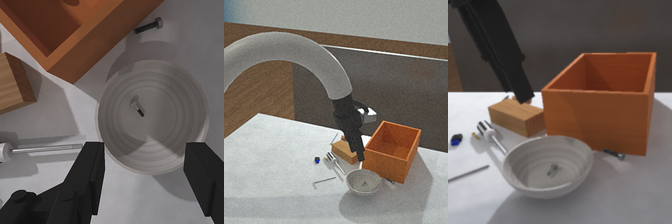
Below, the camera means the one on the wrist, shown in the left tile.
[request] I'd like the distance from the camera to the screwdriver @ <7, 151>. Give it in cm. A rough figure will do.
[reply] roughly 21 cm
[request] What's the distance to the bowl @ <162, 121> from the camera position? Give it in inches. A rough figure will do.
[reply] roughly 9 in
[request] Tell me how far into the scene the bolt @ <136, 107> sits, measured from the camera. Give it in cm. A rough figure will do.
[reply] roughly 21 cm
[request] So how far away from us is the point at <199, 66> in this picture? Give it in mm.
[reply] roughly 218 mm
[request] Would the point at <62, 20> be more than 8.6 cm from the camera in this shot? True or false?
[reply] true
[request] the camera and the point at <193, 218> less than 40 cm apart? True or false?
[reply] true
